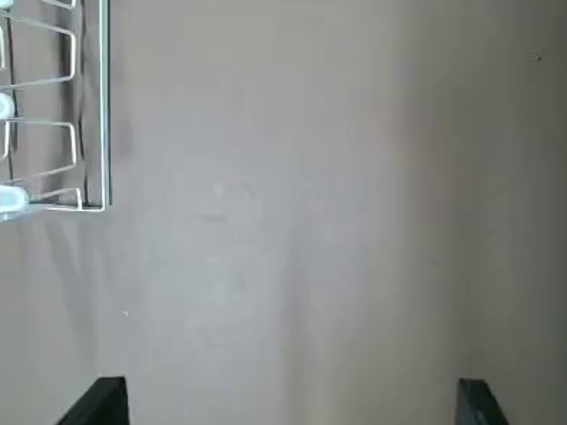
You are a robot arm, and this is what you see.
sensor-to-point column 96, row 392 distance	13 cm.
point column 412, row 322 distance to camera	59 cm.
distance camera to point column 309, row 369	61 cm.
point column 198, row 375 depth (from camera)	63 cm.
point column 198, row 375 to point column 75, row 262 straight line	18 cm.
point column 75, row 262 distance from lens	61 cm.
point column 319, row 207 camera distance	58 cm.
